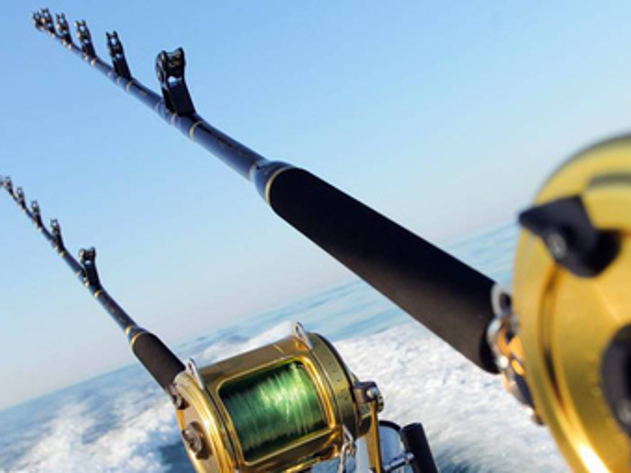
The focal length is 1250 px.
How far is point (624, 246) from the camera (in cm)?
50.9
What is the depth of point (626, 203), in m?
0.499
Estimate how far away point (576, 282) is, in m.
0.524
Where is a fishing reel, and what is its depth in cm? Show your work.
Pixel: (283, 421)
Edges: (175, 412), (423, 432)
Size in the image = sqrt((423 - 175)^2 + (432 - 412)^2) = 249 px
Physical size ≈ 18.5 cm
Depth = focal length * physical size / size in the image = 1250 * 18.5 / 249 = 92.9 cm
